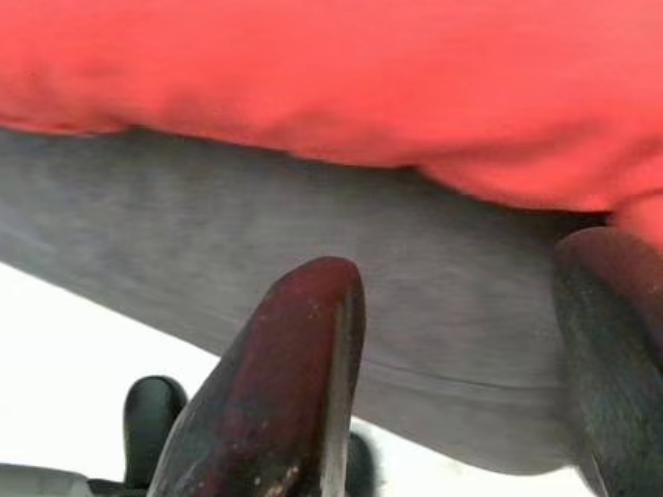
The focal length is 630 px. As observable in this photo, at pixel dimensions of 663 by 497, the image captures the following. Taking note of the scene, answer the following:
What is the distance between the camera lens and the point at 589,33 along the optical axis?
126 mm

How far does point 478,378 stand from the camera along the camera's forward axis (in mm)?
227

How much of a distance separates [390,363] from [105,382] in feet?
1.751

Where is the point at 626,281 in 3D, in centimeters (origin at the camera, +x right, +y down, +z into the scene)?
(3.6, 0.4, 7.4)

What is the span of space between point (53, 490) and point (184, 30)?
15.98 inches

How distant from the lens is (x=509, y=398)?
229 millimetres

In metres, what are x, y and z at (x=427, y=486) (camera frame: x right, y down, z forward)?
(0.092, 0.230, 0.596)

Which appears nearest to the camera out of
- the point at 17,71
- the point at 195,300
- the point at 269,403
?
the point at 269,403

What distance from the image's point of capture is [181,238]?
0.235m

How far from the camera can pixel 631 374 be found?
0.067m

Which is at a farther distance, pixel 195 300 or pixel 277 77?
pixel 195 300

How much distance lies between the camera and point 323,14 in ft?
0.453

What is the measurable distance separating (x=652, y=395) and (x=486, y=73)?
0.088m

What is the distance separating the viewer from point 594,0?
0.410 ft

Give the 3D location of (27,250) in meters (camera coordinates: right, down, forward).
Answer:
(-0.136, 0.001, 0.284)

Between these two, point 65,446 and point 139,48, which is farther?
point 65,446

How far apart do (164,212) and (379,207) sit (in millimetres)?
81

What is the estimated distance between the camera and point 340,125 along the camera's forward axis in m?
0.153

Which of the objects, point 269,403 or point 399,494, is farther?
point 399,494

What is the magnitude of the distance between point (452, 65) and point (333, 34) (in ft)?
0.089

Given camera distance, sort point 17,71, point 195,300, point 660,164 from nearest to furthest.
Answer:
point 660,164 < point 17,71 < point 195,300

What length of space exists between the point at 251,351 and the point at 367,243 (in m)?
0.146

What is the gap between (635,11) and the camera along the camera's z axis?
0.124 meters
